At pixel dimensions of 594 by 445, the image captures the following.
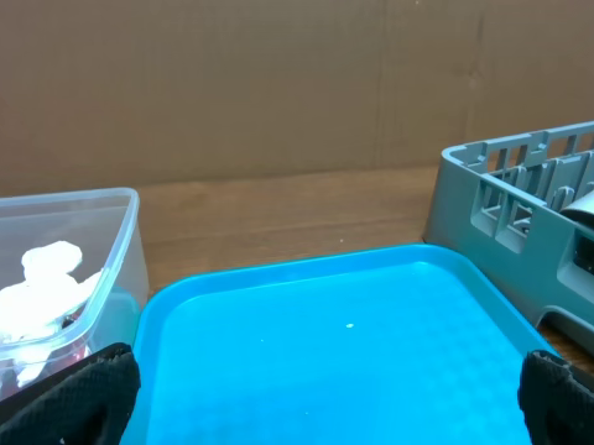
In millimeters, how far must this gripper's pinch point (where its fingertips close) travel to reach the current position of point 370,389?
205

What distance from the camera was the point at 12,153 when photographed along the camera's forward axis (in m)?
0.582

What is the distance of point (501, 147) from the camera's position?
0.428 m

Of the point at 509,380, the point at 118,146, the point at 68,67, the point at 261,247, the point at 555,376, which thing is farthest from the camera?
the point at 118,146

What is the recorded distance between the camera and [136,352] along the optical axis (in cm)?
30.7

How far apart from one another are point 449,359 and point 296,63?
16.62 inches

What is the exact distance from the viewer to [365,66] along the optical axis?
55.4 cm

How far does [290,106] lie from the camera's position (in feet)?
1.889

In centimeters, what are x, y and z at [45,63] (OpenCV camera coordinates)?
(-31.3, -19.9, 52.7)

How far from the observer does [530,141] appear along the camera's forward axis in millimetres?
439

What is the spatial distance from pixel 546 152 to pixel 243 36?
40.5 cm

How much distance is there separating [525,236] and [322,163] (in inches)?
14.00

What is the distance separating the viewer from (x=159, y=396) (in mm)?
287

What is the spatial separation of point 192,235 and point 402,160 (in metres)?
0.347

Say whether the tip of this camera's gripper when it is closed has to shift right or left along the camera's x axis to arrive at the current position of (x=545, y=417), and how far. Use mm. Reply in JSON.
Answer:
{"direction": "right", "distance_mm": 46}

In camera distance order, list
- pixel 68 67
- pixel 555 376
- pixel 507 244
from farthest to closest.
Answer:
pixel 68 67 → pixel 507 244 → pixel 555 376

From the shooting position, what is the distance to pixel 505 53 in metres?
0.560

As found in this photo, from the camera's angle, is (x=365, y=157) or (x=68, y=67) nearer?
(x=68, y=67)

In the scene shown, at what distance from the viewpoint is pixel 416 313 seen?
13.42 inches

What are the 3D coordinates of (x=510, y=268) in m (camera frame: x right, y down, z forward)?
(0.186, 0.040, 0.334)

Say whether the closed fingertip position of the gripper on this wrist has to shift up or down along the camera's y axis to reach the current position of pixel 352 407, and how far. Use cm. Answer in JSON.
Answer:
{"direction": "down", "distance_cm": 9.0}

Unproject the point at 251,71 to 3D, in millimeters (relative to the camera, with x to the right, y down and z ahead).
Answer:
(-60, -204, 548)

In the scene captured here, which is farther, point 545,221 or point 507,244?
point 507,244

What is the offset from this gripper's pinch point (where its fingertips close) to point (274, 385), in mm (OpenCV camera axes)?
(-23, 82, 193)

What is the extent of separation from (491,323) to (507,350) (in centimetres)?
3.0

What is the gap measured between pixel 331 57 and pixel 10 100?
42.1 centimetres

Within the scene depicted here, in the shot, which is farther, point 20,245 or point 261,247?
point 261,247
